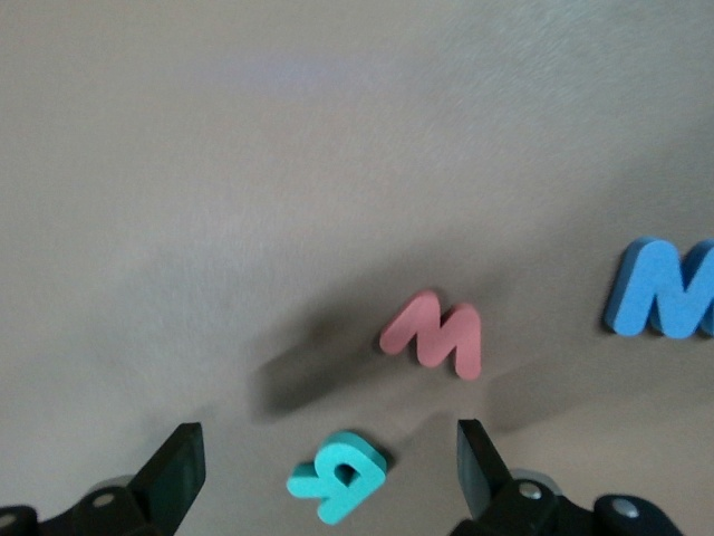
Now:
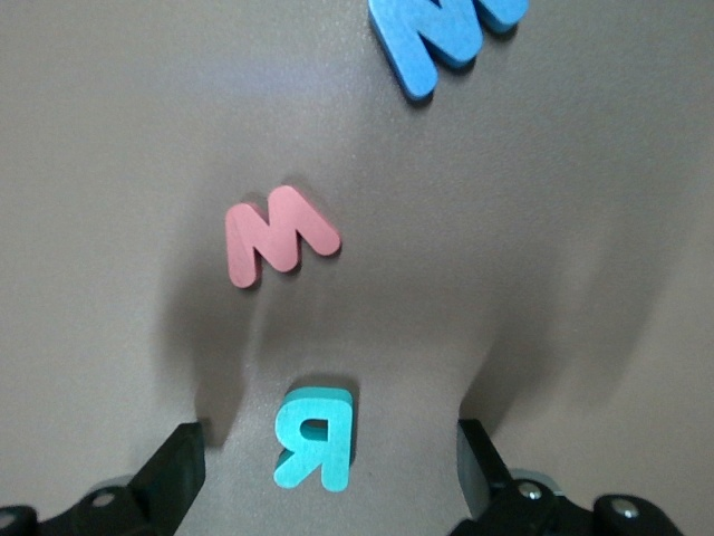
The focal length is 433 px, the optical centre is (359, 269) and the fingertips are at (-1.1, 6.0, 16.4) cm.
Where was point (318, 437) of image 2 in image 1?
[341, 477]
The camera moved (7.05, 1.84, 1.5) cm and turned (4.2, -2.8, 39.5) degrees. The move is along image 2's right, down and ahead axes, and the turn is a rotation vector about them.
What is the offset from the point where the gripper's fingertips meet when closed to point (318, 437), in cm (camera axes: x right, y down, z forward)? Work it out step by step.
Same point in image 1: (341, 477)
Lens distortion: small
Without the rotation = (341, 477) rotated by (-4.2, 2.8, -39.5) degrees = (514, 471)
Parallax in x = 514 - 318 = 196 px
Pixels from centre = 514 - 359 = 155 px
Depth = (focal length × move right - pixels from centre × move ahead) / parallax = (433 × 7.05 - 155 × 1.5) / 196 = (3052.65 - 232.5) / 196 = 2820.15 / 196 = 14.4 cm
Right of the camera = (x - centre x) × depth / focal length = (318 - 359) × 14.4 / 433 = -1.4 cm
Down from the camera = (y - centre y) × depth / focal length = (437 - 269) × 14.4 / 433 = 5.6 cm
From the fingertips = (right, down, depth) - fingertips = (-1.4, 5.6, 14.4) - (-1.1, 6.0, 16.4) = (-0.3, -0.4, -2.0) cm
Would closing now pinch that exact spot? yes
